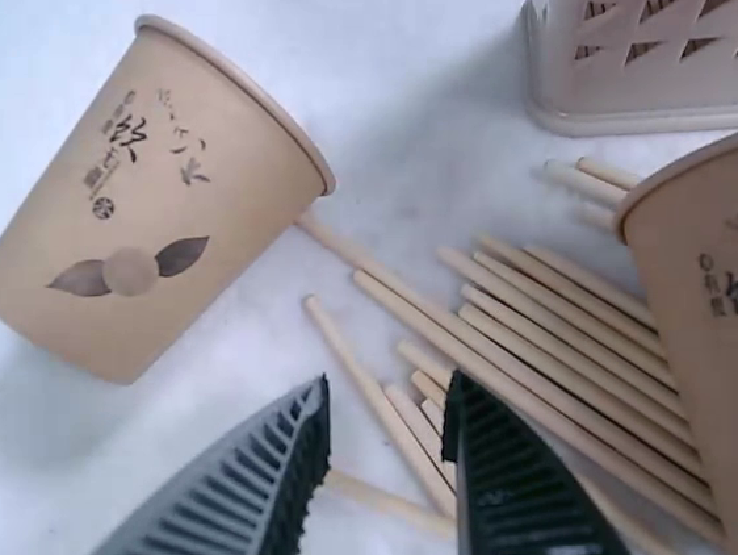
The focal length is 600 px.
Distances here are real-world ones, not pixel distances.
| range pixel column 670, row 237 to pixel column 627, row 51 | 61 millimeters |
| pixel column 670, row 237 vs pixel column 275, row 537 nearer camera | pixel column 275, row 537 |
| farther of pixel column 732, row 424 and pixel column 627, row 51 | pixel column 627, row 51 |
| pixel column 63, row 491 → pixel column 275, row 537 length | 99 millimeters |
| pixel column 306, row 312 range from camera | 173 millimeters |
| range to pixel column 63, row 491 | 161 millimeters |
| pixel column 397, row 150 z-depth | 191 millimeters |
